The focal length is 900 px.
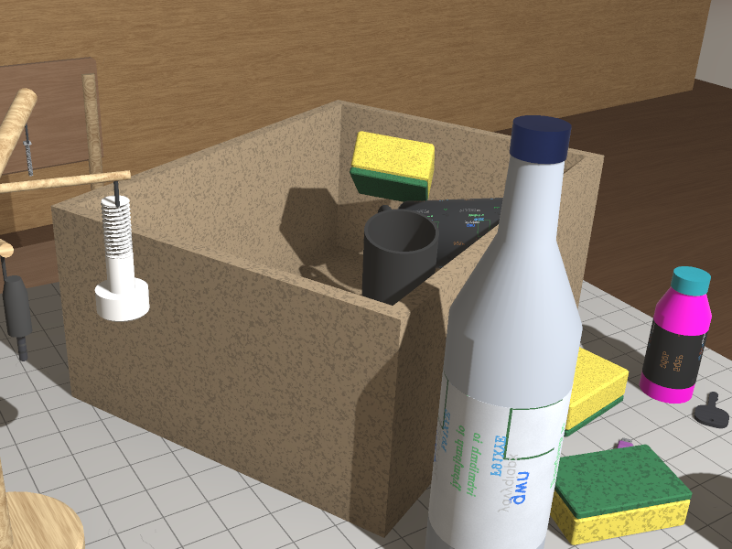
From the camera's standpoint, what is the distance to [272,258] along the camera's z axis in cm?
93.4

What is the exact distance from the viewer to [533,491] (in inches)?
20.80

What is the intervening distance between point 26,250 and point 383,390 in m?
1.55

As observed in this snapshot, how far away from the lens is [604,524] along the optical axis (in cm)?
61.5

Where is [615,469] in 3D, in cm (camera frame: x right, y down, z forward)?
(17.9, 14.0, 64.7)

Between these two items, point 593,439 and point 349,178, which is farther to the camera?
point 349,178

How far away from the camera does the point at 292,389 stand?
0.61 meters

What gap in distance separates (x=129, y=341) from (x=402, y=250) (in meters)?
0.27

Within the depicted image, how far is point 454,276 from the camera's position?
0.60 meters

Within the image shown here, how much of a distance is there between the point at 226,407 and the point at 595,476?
268 mm

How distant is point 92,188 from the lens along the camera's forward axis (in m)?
1.97

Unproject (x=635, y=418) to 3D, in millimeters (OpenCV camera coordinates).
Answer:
(228, 122, 760)

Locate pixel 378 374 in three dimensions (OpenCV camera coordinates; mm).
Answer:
(8, 63, 566)

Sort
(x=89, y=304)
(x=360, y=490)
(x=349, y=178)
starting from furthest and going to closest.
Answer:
(x=349, y=178) > (x=89, y=304) > (x=360, y=490)

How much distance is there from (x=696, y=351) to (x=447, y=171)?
31.1 cm

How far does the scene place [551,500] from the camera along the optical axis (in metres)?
0.55

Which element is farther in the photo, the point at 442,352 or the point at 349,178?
the point at 349,178

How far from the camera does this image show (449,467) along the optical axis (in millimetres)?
535

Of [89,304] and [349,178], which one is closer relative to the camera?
[89,304]

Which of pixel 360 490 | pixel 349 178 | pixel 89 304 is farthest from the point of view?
pixel 349 178

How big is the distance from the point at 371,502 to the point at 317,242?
1.456 ft

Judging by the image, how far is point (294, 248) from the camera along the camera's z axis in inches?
38.03

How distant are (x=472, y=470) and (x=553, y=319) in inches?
4.13
